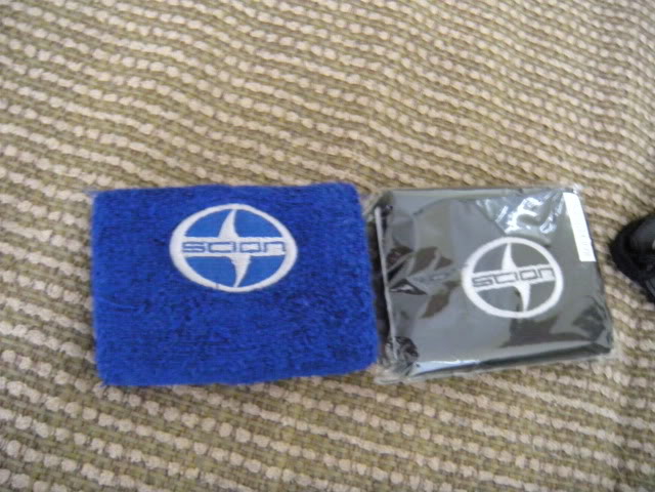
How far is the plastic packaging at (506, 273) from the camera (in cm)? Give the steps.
Edge pixels: (380, 285), (603, 285)
Actual span: about 8.7 cm
Apparent span = 603 - 380 = 223 px
Focal length: about 660 px
Depth = focal length * actual span / apparent span = 660 * 8.7 / 223 = 25.7 cm
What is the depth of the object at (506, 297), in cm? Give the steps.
Edge pixels: (375, 283), (603, 283)
Actual span: about 8.9 cm
Apparent span = 603 - 375 = 228 px
Depth = focal length * actual span / apparent span = 660 * 8.9 / 228 = 25.8 cm
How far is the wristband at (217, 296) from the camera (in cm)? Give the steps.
Edge pixels: (91, 287), (373, 289)
Actual span: about 10.4 cm
Apparent span = sqrt((373 - 91)^2 + (289 - 287)^2) = 282 px
Depth = focal length * actual span / apparent span = 660 * 10.4 / 282 = 24.3 cm
